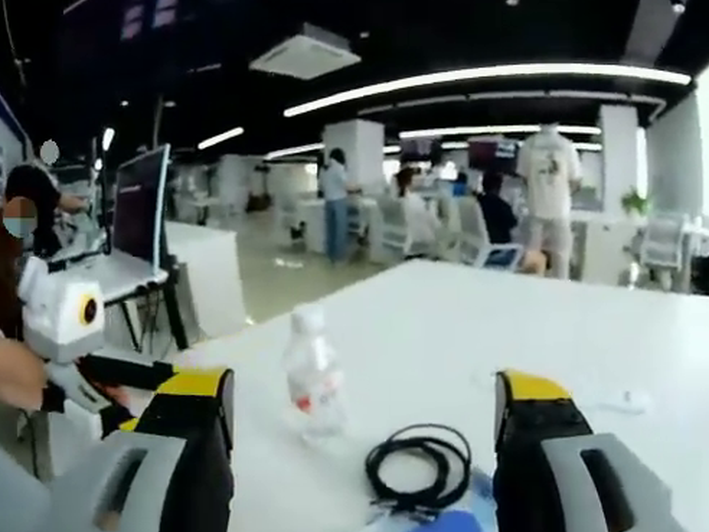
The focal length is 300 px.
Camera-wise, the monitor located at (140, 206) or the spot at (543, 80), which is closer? The monitor located at (140, 206)
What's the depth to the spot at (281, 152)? 18 feet
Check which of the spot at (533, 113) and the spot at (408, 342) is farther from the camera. The spot at (533, 113)
